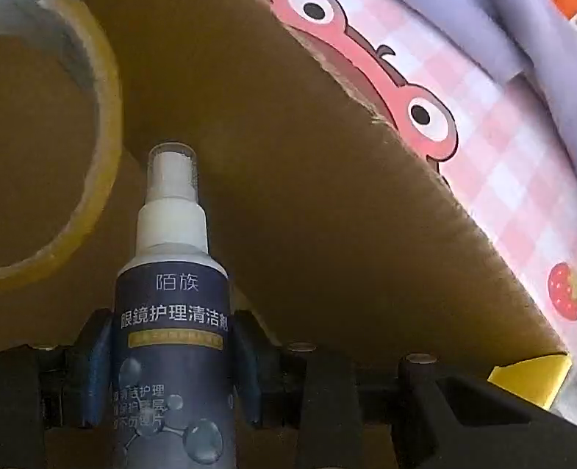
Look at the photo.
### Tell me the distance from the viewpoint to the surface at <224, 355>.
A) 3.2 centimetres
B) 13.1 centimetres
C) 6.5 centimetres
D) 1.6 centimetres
B) 13.1 centimetres

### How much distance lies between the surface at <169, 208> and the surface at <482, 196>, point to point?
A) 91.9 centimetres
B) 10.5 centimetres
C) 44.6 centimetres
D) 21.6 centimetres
D) 21.6 centimetres

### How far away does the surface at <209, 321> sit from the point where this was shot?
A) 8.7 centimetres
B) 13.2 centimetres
B) 13.2 centimetres

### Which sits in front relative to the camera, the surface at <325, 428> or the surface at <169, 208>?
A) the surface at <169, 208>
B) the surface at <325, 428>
B) the surface at <325, 428>

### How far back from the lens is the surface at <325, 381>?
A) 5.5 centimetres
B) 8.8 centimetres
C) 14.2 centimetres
B) 8.8 centimetres

